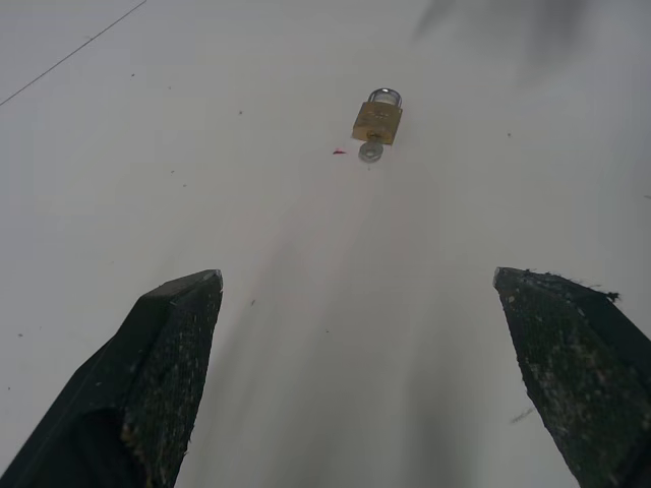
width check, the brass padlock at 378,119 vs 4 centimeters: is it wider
No
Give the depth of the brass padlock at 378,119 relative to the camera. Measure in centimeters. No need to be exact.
22 centimeters or so.
